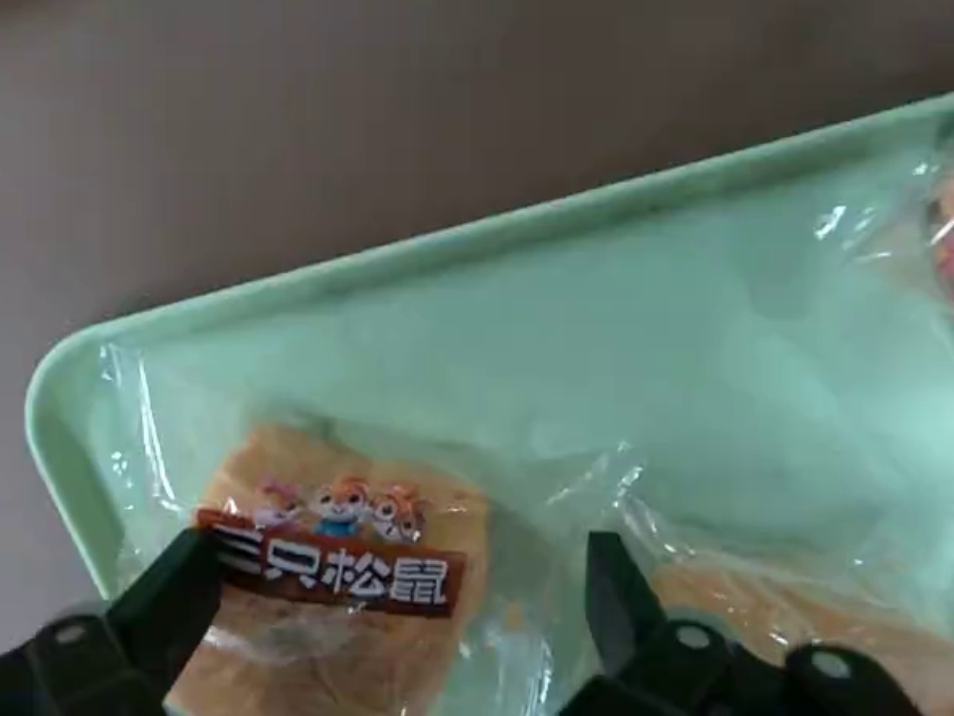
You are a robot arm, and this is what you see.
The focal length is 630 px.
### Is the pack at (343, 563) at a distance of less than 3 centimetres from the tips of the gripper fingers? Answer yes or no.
Yes.

